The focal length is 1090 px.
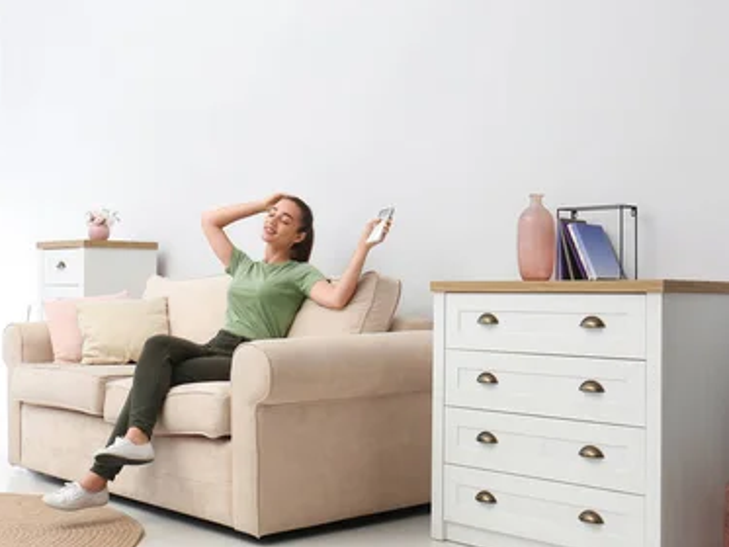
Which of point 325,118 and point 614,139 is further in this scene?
point 325,118

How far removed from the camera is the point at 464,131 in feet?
13.6

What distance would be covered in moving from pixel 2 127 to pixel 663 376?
5193 millimetres

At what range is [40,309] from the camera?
19.3 feet

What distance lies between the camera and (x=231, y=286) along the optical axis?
411 centimetres

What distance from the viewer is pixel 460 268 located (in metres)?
4.12

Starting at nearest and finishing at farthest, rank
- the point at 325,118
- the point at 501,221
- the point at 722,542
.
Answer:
the point at 722,542 < the point at 501,221 < the point at 325,118

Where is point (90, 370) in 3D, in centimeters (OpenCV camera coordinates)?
(-104, 37, 413)

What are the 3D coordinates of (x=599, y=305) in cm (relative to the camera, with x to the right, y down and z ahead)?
(65, 9, 308)

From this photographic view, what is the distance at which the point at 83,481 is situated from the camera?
11.5ft

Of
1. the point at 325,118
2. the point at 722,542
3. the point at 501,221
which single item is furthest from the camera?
the point at 325,118

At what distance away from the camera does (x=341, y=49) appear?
15.2ft

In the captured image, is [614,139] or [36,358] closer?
[614,139]

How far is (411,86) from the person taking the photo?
4.35 m

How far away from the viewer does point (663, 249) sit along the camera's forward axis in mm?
3518

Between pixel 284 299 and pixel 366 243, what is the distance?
40cm

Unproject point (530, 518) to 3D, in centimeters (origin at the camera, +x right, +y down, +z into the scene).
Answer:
(48, 71, 320)

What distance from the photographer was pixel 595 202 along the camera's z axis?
12.2 ft

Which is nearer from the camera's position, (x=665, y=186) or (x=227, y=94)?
(x=665, y=186)

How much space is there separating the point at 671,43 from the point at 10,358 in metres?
2.91

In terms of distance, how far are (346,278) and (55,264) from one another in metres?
2.26

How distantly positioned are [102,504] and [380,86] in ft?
6.57

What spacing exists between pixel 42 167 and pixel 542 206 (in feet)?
12.6
